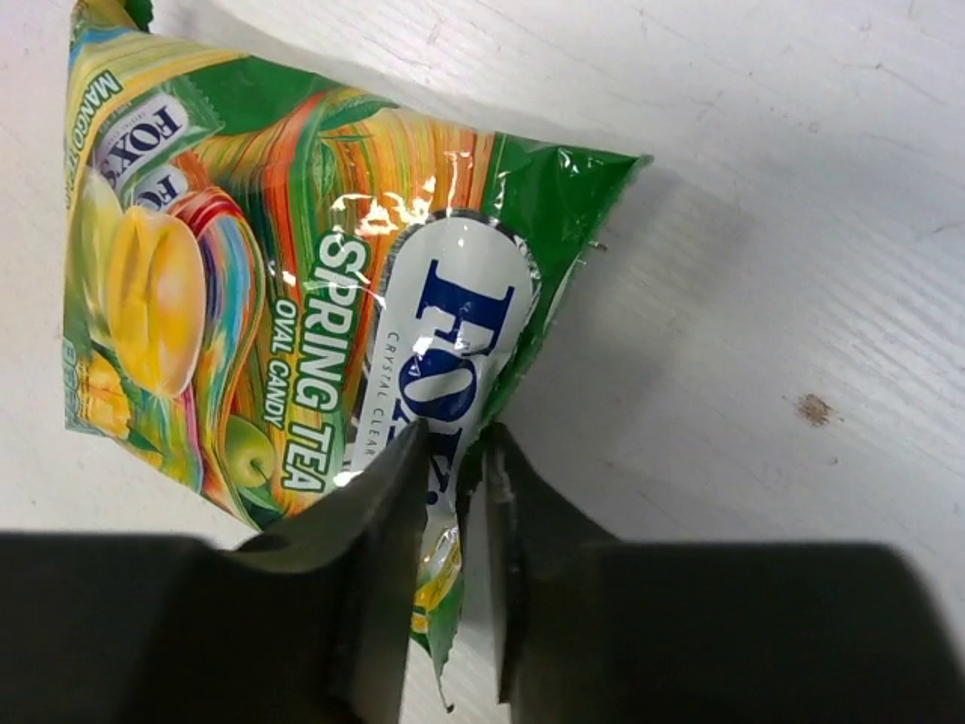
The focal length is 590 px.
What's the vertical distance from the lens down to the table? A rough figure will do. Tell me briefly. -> The lens's height over the table is 5 inches.
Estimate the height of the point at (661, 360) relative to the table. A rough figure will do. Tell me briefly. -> Measured up from the table, the point at (661, 360) is at 0 inches.
